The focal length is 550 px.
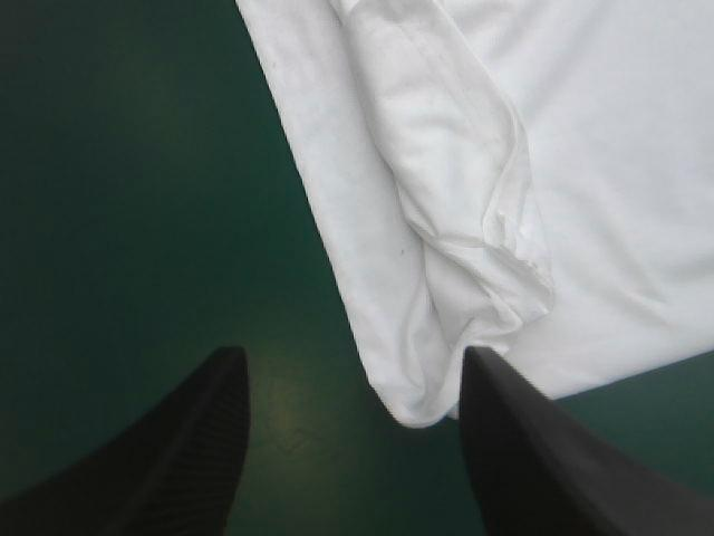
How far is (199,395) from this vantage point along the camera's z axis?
93 millimetres

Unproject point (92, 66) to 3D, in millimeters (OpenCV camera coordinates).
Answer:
(-162, -109, 348)

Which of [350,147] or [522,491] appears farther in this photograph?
[350,147]

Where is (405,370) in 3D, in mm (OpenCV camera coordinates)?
(28, 68, 291)

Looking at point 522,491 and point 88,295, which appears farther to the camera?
point 88,295

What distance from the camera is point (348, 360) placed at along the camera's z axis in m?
0.305

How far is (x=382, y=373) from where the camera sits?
0.291m

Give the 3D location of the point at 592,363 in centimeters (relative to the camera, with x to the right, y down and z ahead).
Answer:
(11.9, 6.1, 27.5)

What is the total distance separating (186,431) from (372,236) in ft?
0.740

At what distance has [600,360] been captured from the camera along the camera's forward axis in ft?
0.901

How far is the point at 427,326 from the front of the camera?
29.3 cm

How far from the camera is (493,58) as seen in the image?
0.956ft

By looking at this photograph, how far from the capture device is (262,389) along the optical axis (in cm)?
31.6

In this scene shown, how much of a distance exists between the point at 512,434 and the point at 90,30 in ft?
1.184

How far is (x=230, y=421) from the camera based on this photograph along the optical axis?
10.3cm

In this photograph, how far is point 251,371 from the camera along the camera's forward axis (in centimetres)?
31.7

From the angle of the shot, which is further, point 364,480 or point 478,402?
point 364,480

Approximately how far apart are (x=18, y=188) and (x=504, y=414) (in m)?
0.362

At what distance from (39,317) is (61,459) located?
8.8 centimetres

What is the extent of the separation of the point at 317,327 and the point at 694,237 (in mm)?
197

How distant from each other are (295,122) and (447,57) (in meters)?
0.091
